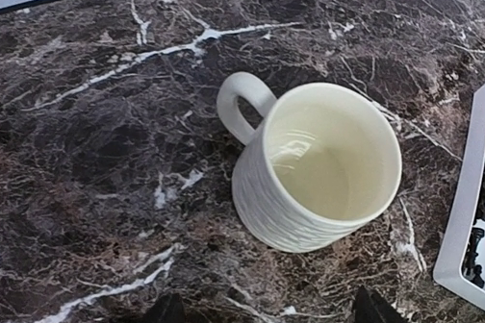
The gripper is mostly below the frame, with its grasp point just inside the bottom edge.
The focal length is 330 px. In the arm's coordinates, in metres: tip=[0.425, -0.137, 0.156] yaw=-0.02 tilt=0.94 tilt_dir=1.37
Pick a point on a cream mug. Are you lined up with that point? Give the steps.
Cream mug: pixel (316, 174)
Going straight down, the gripper lands at: (223, 304)
Gap right in the picture ≈ 0.069 m
Gap up in the picture ≈ 0.098 m
Picture right, in the arm's axes = (cos(yaw), sin(yaw)) = (cos(-0.02), sin(-0.02)) = (1.000, -0.020)
Picture up, in the arm's axes = (-sin(yaw), cos(yaw)) = (0.020, 1.000)
Move = gap right × picture right + gap up × picture up = 0.069 × (1.000, -0.020) + 0.098 × (0.020, 1.000) = (0.071, 0.097) m
Target = tip + move = (0.425, -0.137) + (0.071, 0.097) = (0.496, -0.040) m
Distance to move = √(0.071² + 0.097²) = 0.120 m
Lined up (within 0.02 m)? 0.120 ≥ 0.02, so no
